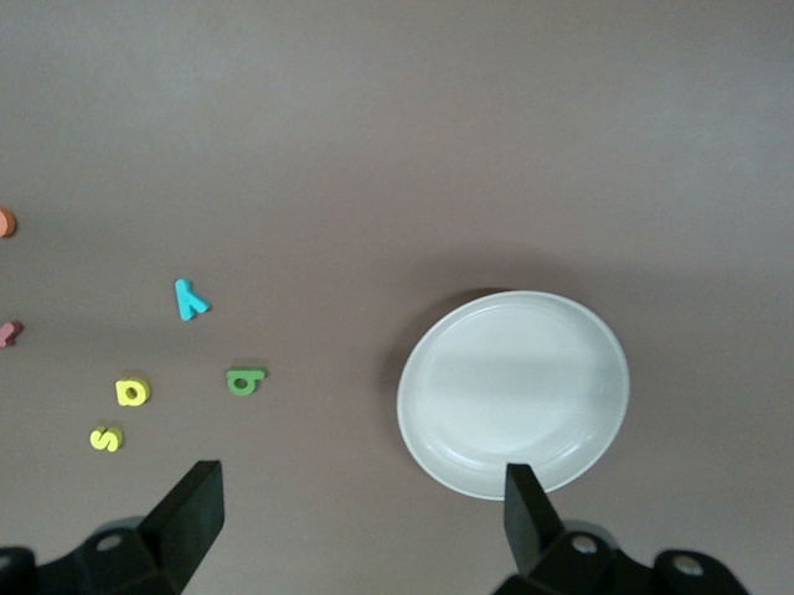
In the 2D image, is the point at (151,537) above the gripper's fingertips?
No.
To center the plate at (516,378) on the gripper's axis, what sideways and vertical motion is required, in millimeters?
It's 117 millimeters right and 41 millimeters down in the gripper's frame.
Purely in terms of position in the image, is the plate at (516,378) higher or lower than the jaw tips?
In the image, the plate at (516,378) appears higher than the jaw tips.
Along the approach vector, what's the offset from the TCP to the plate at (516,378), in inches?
Still 10.1 inches.
